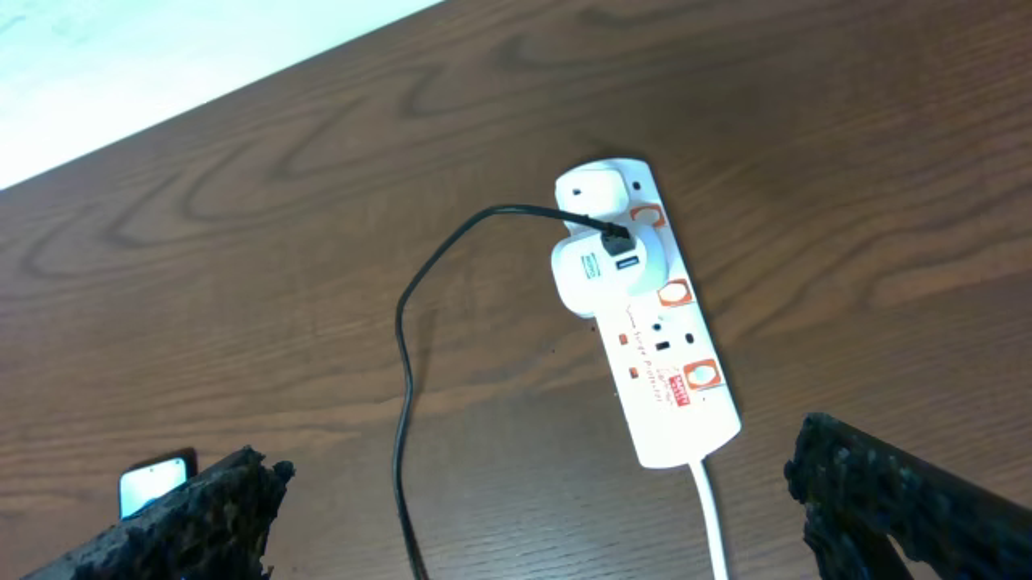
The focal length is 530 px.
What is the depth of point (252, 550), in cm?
9.0
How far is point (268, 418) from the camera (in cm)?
42.8
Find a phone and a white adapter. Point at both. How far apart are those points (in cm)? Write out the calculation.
Phone: at (155, 476), depth ≈ 43.7 cm
White adapter: at (629, 289), depth ≈ 31.6 cm
Offset across the image ≈ 40.3 cm
Depth offset = 43.7 − 31.6 = 12.1 cm
Total distance = √(offset across the image² + depth offset²) = √(40.3² + 12.1²) = 42.1 cm
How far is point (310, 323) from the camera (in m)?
0.436
